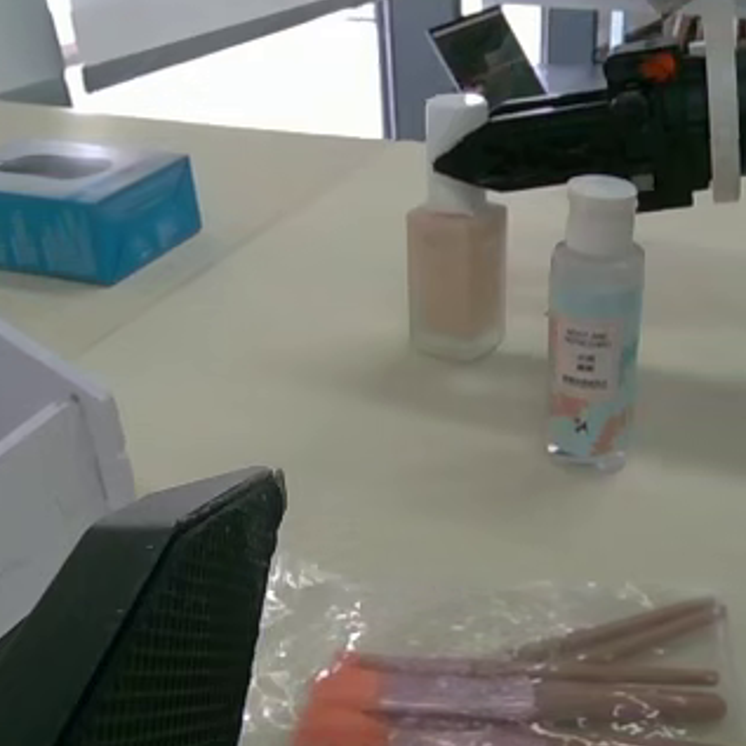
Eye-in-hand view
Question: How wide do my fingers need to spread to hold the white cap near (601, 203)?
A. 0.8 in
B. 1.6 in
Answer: A

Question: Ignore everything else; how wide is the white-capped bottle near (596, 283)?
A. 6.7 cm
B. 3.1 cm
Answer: B

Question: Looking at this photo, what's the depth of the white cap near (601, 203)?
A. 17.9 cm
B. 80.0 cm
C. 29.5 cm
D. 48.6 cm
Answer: C

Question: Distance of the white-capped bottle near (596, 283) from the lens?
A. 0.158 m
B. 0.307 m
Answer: B

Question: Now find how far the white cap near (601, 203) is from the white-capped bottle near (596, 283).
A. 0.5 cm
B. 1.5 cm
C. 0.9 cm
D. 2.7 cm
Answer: D

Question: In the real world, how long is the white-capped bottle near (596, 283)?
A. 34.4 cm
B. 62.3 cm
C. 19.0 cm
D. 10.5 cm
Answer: D

